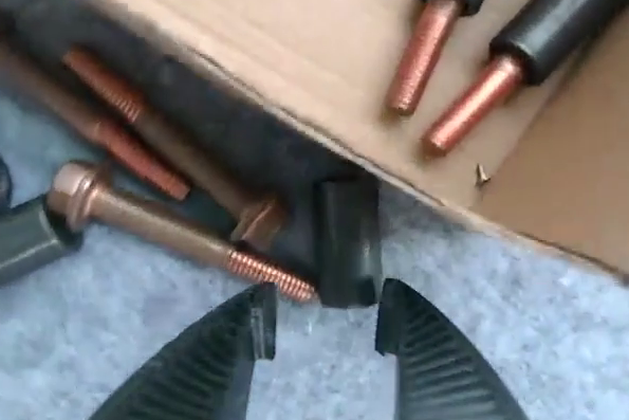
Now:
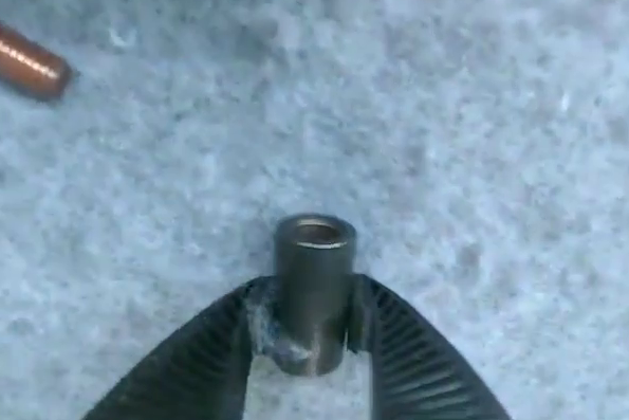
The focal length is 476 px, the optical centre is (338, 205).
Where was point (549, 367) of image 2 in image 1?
out of view
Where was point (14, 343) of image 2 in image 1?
out of view
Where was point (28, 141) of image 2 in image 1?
hidden
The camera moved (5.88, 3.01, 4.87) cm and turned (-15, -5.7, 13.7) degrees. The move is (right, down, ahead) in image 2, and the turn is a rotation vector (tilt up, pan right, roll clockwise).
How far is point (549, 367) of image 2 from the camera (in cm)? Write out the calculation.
Match in image 1: out of view, so can't triangulate
Depth by eye ≈ 12.3 cm
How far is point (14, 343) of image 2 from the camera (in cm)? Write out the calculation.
Match in image 1: out of view, so can't triangulate
Depth by eye ≈ 12.5 cm
